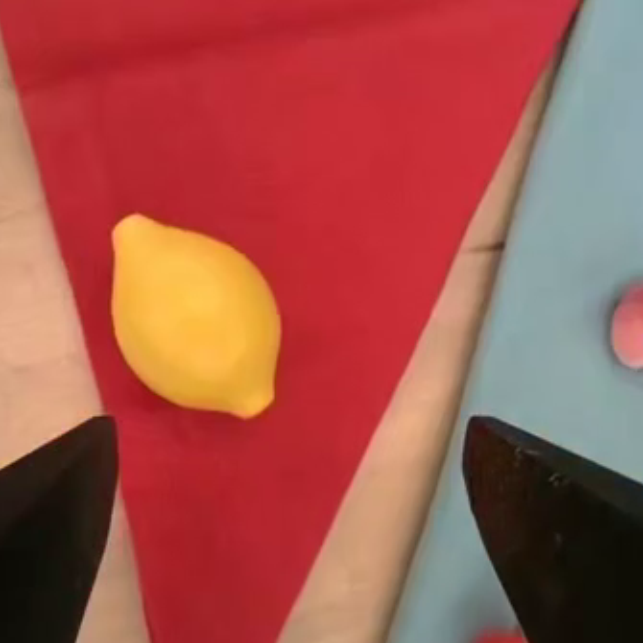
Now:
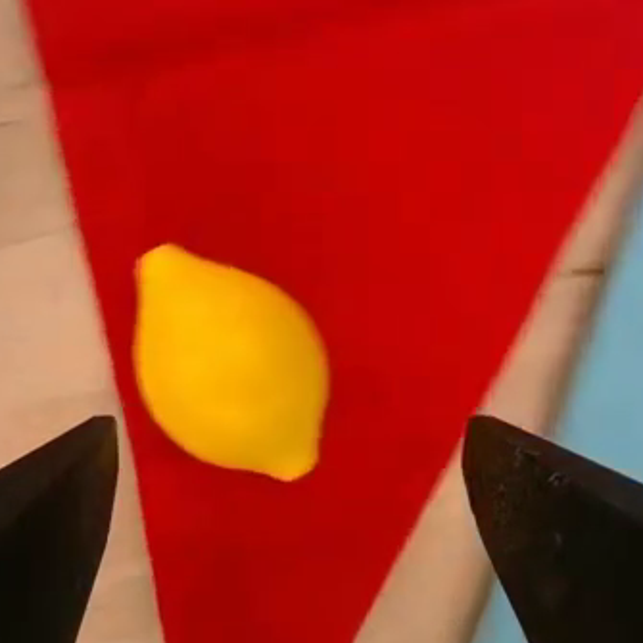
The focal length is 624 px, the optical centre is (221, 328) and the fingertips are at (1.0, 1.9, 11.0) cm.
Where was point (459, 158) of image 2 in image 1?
[379, 152]
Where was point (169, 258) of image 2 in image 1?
[140, 225]
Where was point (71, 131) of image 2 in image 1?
[41, 122]
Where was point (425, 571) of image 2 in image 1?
[365, 505]
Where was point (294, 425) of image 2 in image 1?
[253, 368]
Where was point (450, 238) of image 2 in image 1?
[374, 219]
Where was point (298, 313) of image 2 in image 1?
[254, 272]
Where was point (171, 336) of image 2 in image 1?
[143, 293]
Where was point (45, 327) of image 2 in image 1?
[17, 297]
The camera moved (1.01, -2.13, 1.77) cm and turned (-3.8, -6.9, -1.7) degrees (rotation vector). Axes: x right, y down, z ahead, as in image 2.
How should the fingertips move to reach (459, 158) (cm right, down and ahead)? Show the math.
In image 1: (379, 152)
Lens distortion: small
With the camera's turn undone = (379, 152) rotated by (3.8, 6.9, 1.7) degrees = (473, 105)
Shift in y = 105 - 158 = -53 px
Pixels from centre = 105 - 328 = -223 px
Depth = (focal length · move down - pixels from centre · move ahead) / shift = (624 · (-2.13) - (-223) · 1.77) / (-53) = (-1329.12 - (-394.71)) / (-53) = -934.41 / (-53) = 17.6 cm
Right of the camera = (x - centre x) · depth / focal length = (459 - 221) · 17.6 / 624 = 6.7 cm
Down from the camera = (y - centre y) · depth / focal length = (158 - 328) · 17.6 / 624 = -4.8 cm
From the fingertips = (right, down, depth) - fingertips = (6.7, -4.8, 17.6) - (1.0, 1.9, 11.0) = (5.7, -6.7, 6.6) cm
Between the fingers? no
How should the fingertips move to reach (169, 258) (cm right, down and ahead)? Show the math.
In image 1: (140, 225)
Lens distortion: small
With the camera's turn undone = (140, 225) rotated by (3.8, 6.9, 1.7) degrees = (219, 182)
Shift in y = 182 - 258 = -76 px
Pixels from centre = 182 - 328 = -146 px
Depth = (focal length · move down - pixels from centre · move ahead) / shift = (624 · (-2.13) - (-146) · 1.77) / (-76) = (-1329.12 - (-258.42)) / (-76) = -1070.7 / (-76) = 14.1 cm
Right of the camera = (x - centre x) · depth / focal length = (169 - 221) · 14.1 / 624 = -1.2 cm
Down from the camera = (y - centre y) · depth / focal length = (258 - 328) · 14.1 / 624 = -1.6 cm
From the fingertips = (right, down, depth) - fingertips = (-1.2, -1.6, 14.1) - (1.0, 1.9, 11.0) = (-2.2, -3.5, 3.1) cm
Between the fingers? no
